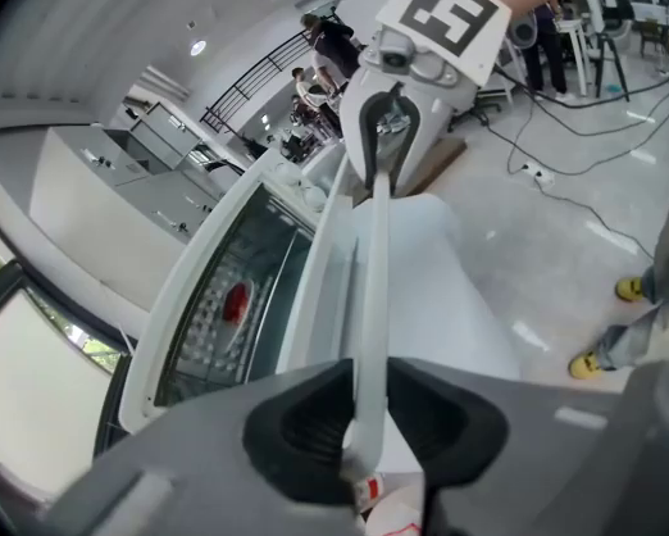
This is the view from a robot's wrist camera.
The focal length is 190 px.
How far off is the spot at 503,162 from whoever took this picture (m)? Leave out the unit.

0.991

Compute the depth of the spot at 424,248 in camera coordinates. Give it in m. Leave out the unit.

0.304

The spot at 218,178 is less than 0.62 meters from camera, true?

no

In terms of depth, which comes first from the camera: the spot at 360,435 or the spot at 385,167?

spot at 360,435

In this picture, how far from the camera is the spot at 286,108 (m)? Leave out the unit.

5.125

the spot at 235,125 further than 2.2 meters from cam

yes

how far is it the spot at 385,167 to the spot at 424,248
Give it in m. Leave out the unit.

0.172

